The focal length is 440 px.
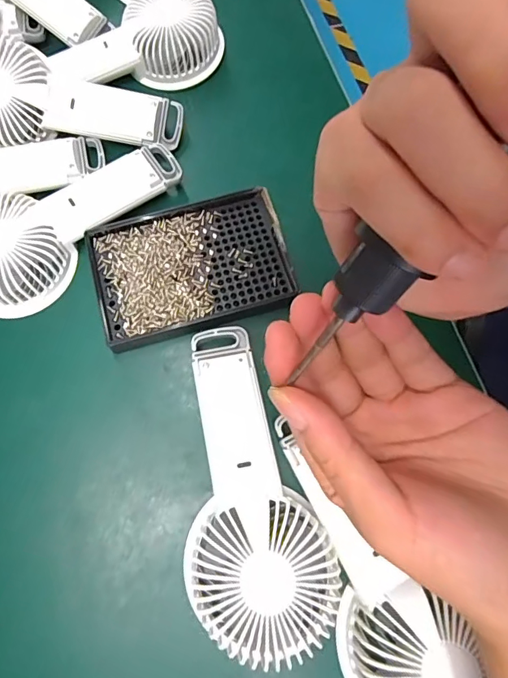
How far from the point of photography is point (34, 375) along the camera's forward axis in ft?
0.980

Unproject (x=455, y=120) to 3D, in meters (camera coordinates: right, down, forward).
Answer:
(0.047, -0.052, 0.103)

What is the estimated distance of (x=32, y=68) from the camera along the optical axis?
285 mm

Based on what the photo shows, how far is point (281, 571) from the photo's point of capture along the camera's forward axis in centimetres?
25.0

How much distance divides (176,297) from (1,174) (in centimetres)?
16.4

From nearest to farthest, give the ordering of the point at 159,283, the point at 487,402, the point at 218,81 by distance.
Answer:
the point at 487,402, the point at 159,283, the point at 218,81

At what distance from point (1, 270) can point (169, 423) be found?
0.155m

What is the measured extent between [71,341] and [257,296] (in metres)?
0.137

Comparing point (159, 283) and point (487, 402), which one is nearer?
point (487, 402)

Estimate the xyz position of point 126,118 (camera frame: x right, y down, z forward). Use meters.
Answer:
(-0.100, -0.173, 0.315)

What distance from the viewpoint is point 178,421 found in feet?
0.987

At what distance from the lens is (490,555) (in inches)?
6.56

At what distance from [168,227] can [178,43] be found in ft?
0.517

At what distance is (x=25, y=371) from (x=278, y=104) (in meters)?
0.308

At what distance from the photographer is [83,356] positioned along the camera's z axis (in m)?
0.302

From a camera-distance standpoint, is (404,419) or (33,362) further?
(33,362)

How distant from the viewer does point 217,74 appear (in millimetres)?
368

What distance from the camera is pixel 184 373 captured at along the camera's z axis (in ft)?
1.006

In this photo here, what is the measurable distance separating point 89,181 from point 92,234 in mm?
41

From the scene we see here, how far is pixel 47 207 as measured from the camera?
289mm

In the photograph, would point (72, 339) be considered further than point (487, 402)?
Yes

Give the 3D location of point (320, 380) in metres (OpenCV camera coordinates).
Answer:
(0.028, 0.017, 0.202)

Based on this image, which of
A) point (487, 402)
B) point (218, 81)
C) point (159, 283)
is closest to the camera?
point (487, 402)
